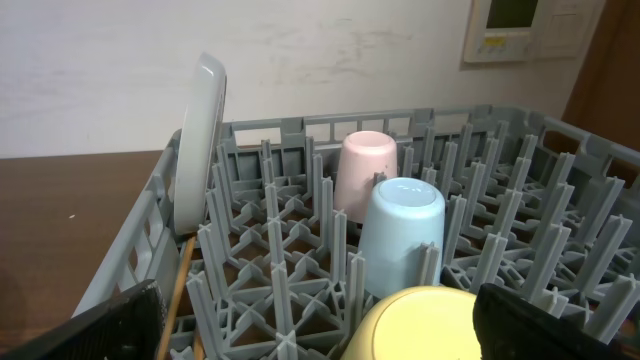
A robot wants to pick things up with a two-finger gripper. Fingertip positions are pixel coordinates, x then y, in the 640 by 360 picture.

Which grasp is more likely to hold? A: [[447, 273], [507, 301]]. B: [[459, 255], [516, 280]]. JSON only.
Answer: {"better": "B", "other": "misses"}

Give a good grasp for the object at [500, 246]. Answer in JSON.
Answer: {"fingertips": [[454, 257], [523, 277]]}

